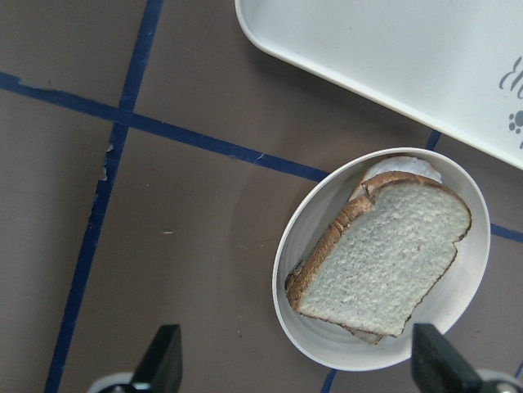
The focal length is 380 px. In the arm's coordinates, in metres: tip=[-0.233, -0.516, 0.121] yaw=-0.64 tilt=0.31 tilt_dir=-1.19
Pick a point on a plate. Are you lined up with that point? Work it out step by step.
Plate: at (322, 340)
Going straight down, the gripper lands at: (231, 223)
Gap right in the image ≈ 0.075 m
Gap up in the image ≈ -0.114 m
Image right, in the arm's axes = (cos(yaw), sin(yaw)) = (cos(-0.64), sin(-0.64)) = (0.802, -0.597)
Image up, in the arm's axes = (-sin(yaw), cos(yaw)) = (0.597, 0.802)
Move = gap right · image right + gap up · image up = 0.075 · (0.802, -0.597) + (-0.114) · (0.597, 0.802) = (-0.008, -0.136) m
Target = tip + move = (-0.233, -0.516) + (-0.008, -0.136) = (-0.241, -0.652) m
Length of the move = √((-0.008)² + (-0.136)²) = 0.136 m
Lined up (within 0.02 m)? 0.136 ≥ 0.02, so no
